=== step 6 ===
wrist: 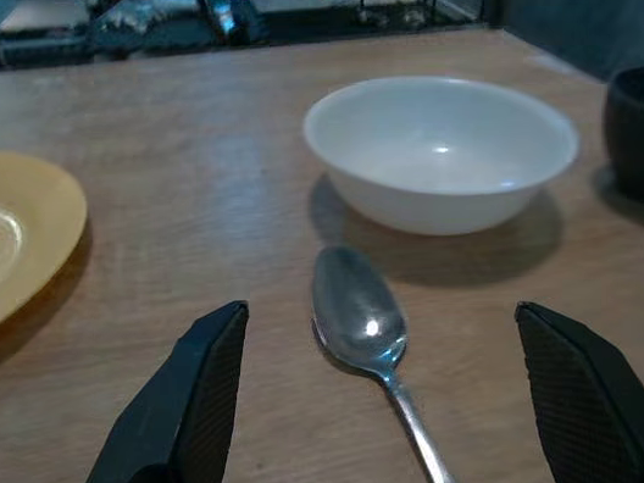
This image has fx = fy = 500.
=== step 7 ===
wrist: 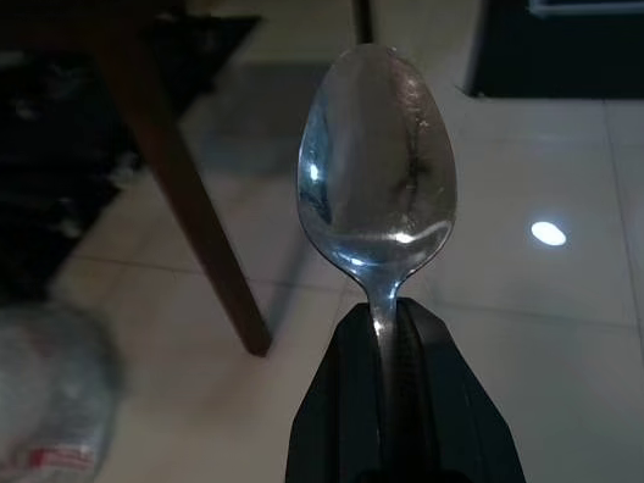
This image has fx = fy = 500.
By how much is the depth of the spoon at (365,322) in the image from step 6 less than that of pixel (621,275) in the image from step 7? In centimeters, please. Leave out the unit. 75.0
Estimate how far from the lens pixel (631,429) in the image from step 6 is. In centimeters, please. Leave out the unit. 6.6
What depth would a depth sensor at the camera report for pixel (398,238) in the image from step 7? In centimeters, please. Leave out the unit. 11.9
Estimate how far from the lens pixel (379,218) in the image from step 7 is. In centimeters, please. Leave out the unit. 12.0
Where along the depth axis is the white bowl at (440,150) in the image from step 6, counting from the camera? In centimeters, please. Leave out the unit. 31.7
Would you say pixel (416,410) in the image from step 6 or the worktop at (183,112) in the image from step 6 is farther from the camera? worktop at (183,112) in the image from step 6
